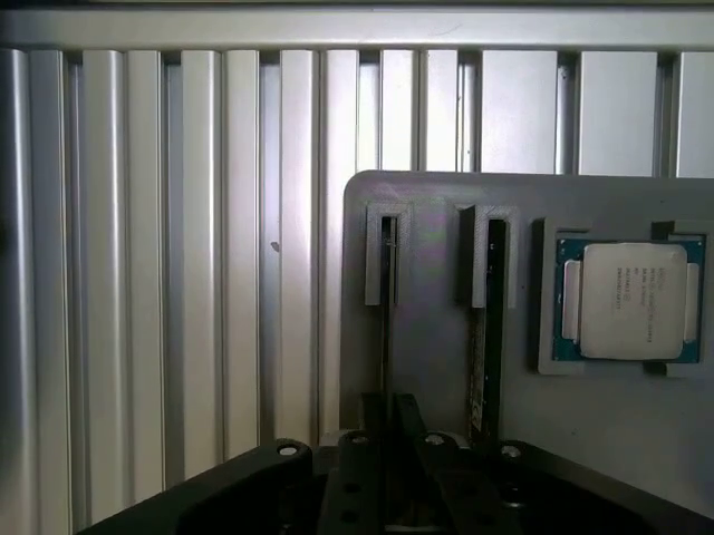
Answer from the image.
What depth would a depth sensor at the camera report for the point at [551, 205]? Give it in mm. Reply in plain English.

Along the camera's viewing axis, the point at [551, 205] is 169 millimeters out.

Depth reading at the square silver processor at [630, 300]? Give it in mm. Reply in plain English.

The camera sees the square silver processor at [630, 300] at a depth of 156 millimeters.

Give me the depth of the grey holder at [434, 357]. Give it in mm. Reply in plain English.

The distance from the camera to the grey holder at [434, 357] is 172 millimeters.

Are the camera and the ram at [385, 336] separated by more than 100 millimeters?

Yep.

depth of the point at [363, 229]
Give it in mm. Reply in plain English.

The point at [363, 229] is at a depth of 171 millimeters.

